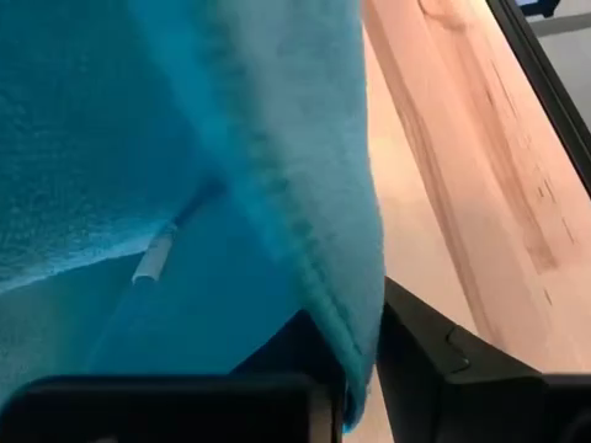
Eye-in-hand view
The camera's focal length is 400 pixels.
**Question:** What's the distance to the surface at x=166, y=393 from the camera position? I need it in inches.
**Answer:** 1.4 in

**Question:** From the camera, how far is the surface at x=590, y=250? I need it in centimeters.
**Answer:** 20.9 cm

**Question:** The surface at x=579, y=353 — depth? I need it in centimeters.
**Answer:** 19.0 cm

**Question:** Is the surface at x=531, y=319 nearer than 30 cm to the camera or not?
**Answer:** yes

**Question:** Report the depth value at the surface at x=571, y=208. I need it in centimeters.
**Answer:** 21.9 cm

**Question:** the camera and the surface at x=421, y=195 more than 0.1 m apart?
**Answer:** yes

